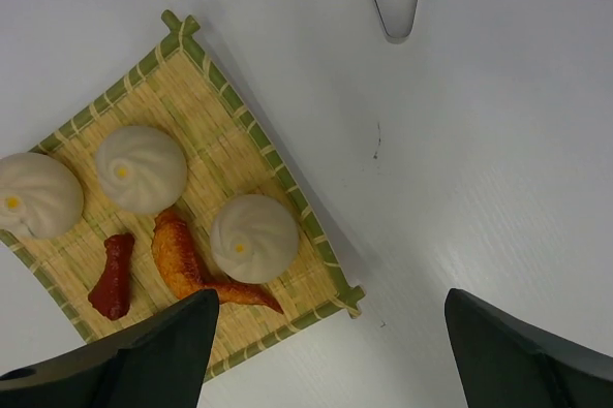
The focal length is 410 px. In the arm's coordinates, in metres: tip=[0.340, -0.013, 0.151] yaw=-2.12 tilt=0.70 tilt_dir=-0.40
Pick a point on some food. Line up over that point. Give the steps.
Food: pixel (39, 190)
Spot straight below the gripper: (357, 238)
Offset right in the image ≈ -0.205 m
Offset up in the image ≈ 0.035 m
Image right, in the arm's axes = (cos(yaw), sin(yaw)) = (cos(-2.12), sin(-2.12)) = (-0.522, -0.853)
Image up, in the arm's axes = (-sin(yaw), cos(yaw)) = (0.853, -0.522)
Move = offset right * image right + offset up * image up = -0.205 * (-0.522, -0.853) + 0.035 * (0.853, -0.522) = (0.137, 0.157) m
New position = tip + move = (0.340, -0.013) + (0.137, 0.157) = (0.477, 0.144) m
Distance to move = sqrt(0.137^2 + 0.157^2) = 0.208 m
Lined up before the move (within 0.02 m)? 0.208 >= 0.02, so no
